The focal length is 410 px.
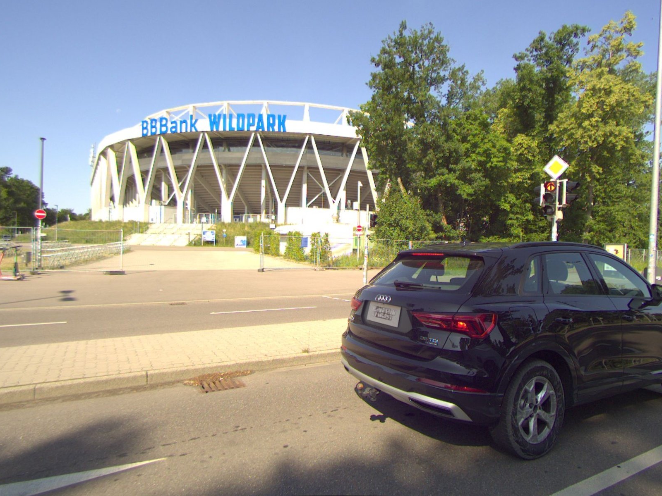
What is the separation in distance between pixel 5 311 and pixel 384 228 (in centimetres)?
2369

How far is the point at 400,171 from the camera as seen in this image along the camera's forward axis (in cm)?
3995

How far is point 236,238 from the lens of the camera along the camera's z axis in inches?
2427

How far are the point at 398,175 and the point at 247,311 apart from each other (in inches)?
1112

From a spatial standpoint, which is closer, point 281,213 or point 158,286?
point 158,286

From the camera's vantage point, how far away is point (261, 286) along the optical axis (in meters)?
16.0

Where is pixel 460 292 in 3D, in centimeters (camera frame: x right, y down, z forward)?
(93, 30, 290)

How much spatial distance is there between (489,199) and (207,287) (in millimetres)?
29472

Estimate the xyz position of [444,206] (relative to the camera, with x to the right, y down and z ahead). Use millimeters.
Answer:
(9236, -3243, 33081)

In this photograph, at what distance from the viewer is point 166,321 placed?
832 cm

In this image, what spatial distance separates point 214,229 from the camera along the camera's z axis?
6491 cm

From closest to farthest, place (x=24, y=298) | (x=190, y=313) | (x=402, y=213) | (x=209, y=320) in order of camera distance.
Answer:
(x=209, y=320), (x=190, y=313), (x=24, y=298), (x=402, y=213)

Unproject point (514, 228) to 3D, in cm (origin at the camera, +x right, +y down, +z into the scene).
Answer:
(1712, -177, 3756)

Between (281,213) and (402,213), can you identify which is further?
(281,213)

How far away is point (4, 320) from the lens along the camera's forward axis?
27.7ft

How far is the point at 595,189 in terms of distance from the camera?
4353 centimetres

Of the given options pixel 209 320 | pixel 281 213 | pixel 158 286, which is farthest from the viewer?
pixel 281 213

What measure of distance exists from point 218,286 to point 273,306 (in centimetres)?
548

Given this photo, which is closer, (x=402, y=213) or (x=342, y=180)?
(x=402, y=213)

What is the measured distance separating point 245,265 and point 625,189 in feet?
158

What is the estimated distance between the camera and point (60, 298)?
11.6m

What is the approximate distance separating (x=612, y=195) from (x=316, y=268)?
122ft

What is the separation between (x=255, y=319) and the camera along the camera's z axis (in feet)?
28.5
